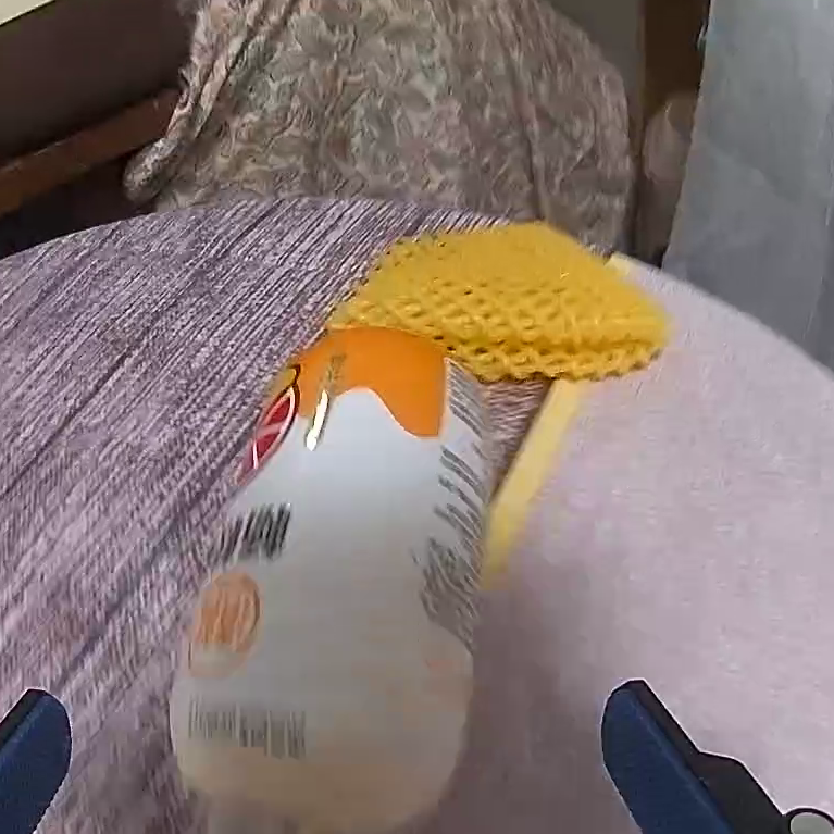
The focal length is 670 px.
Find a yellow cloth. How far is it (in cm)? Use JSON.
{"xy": [518, 300], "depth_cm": 20.5}
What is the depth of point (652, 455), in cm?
18.8
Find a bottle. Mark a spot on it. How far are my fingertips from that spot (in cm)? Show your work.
Where the fingertips would meet: pixel (335, 677), depth ≈ 13.1 cm
Bottle: pixel (324, 677), depth ≈ 10.6 cm
Ahead = object depth − fingertip depth = 10.6 − 13.1 = -2.5 cm
Right of the fingertips ≈ -0.2 cm
Down from the fingertips ≈ -0.6 cm
Straight-line distance = √(ahead² + right² + down²) = √((-2.5)² + (-0.2)² + (-0.6)²) = 2.6 cm
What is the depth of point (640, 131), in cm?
73.2
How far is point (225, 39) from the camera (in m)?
0.47
